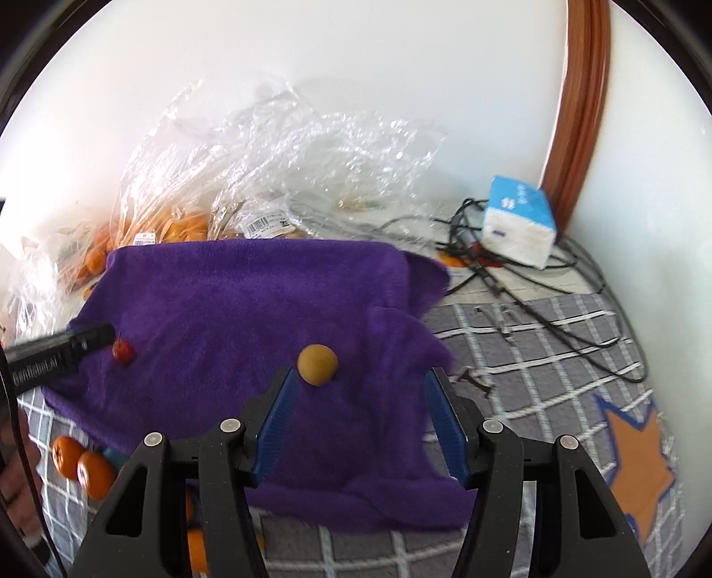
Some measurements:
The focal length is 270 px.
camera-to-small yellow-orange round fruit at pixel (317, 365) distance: 174 millimetres.
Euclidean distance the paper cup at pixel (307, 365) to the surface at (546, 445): No paper cup visible.
